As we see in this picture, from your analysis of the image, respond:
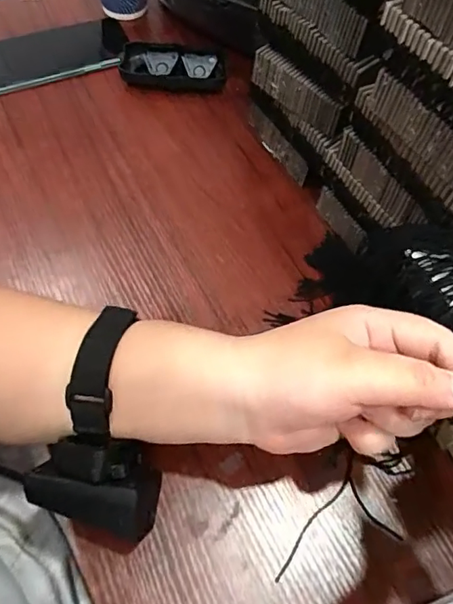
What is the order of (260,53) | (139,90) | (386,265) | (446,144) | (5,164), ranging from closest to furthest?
(446,144), (386,265), (260,53), (5,164), (139,90)

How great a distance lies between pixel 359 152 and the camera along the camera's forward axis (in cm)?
36.3

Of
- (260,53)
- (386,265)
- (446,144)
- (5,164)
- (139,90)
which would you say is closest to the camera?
(446,144)

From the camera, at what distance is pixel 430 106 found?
0.27 meters

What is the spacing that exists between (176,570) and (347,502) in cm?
11.1

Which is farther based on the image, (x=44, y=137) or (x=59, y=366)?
(x=44, y=137)

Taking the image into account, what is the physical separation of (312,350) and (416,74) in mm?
163

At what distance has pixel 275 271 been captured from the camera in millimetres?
423

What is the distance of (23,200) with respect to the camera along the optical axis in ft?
1.39

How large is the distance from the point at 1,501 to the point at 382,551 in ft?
0.94

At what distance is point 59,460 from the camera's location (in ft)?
1.02

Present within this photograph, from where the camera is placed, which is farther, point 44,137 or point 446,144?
point 44,137

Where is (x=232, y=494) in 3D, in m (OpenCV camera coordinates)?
(0.003, 0.112, 0.354)

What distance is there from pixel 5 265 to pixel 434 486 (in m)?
0.35

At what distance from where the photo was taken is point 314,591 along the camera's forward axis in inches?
13.39

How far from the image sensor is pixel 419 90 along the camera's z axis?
0.893 ft

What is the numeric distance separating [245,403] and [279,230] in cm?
19.9

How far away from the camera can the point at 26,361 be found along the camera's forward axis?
0.30 metres

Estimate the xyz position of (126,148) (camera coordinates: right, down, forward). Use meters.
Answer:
(-0.092, -0.143, 0.448)

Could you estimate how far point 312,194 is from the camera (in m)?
0.46

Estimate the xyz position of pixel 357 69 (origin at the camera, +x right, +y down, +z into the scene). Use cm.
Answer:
(9.4, -16.8, 33.9)

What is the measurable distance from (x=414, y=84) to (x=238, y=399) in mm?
198

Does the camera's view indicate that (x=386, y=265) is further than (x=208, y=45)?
No
